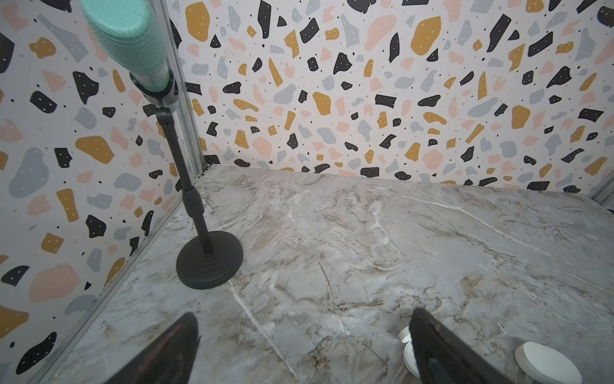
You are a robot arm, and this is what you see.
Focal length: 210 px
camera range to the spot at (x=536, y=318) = 346 mm
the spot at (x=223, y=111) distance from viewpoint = 588 mm
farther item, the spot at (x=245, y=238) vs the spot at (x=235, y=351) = the spot at (x=245, y=238)
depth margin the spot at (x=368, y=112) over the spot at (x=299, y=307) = 222 mm
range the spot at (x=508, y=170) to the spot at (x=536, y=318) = 442 mm
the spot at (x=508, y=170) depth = 623 mm
